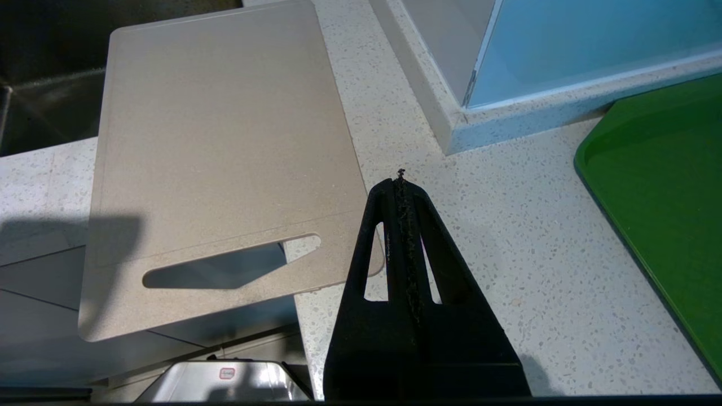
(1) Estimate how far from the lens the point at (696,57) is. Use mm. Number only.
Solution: 369
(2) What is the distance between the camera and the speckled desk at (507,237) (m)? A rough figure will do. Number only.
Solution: 0.33
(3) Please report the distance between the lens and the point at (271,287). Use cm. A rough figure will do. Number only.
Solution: 30
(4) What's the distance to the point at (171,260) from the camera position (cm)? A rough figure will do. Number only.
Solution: 32
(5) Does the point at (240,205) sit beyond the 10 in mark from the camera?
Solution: yes
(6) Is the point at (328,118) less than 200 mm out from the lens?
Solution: no
